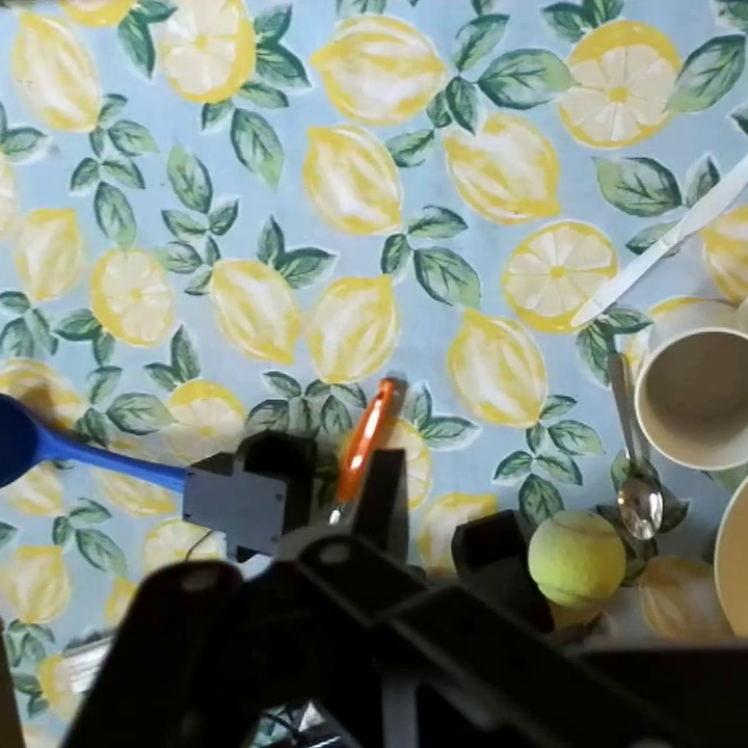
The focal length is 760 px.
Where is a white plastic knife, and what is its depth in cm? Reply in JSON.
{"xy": [668, 242], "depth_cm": 49.2}
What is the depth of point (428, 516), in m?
0.58
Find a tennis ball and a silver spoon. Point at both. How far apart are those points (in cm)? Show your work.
Tennis ball: at (576, 559), depth ~ 49.8 cm
Silver spoon: at (641, 502), depth ~ 52.3 cm
Offset across the image ~ 5.9 cm
Depth offset = 52.3 - 49.8 = 2.5 cm
Straight-line distance = sqrt(offset across the image**2 + depth offset**2) = sqrt(5.9**2 + 2.5**2) = 6.4 cm
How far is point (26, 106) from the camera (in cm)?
57.3
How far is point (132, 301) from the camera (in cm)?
59.7
